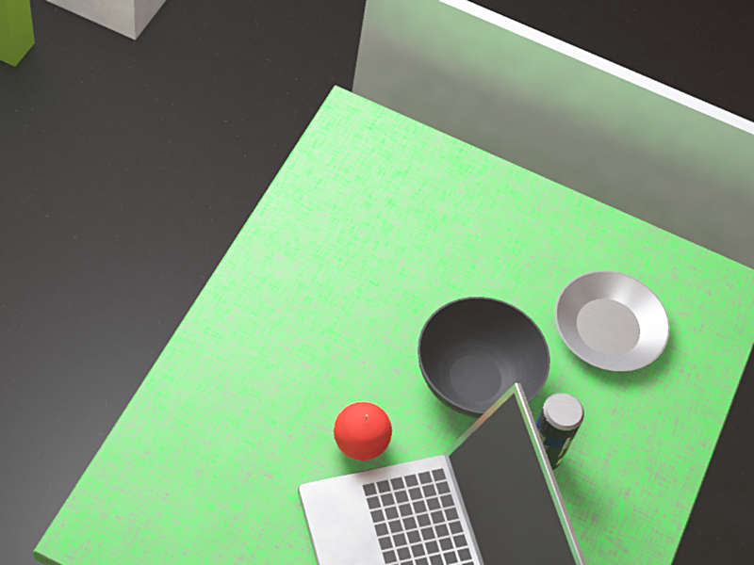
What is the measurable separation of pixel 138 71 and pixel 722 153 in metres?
1.645

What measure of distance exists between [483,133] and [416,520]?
2.484 feet

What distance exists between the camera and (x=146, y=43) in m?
3.444

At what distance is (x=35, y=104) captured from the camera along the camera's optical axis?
3313 mm

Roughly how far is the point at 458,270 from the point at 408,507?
0.386 metres

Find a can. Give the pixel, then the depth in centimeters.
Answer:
(559, 425), 184.5 centimeters

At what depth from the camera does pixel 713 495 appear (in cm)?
298.5

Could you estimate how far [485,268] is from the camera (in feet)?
6.953

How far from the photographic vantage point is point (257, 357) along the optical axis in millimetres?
1999

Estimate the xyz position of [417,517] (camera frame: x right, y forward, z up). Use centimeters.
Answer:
(5.2, 188.7, -30.4)

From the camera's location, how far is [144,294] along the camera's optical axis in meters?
3.082

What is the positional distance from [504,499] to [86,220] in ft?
5.275

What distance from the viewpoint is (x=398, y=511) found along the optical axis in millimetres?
1889

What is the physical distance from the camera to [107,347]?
118.30 inches

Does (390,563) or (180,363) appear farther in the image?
(180,363)

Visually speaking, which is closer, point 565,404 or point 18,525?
point 565,404

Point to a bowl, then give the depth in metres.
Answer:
(481, 353), 2.037 metres

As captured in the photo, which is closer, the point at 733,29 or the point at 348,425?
the point at 348,425

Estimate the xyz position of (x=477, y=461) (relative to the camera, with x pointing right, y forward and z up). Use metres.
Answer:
(0.129, 1.874, -0.230)
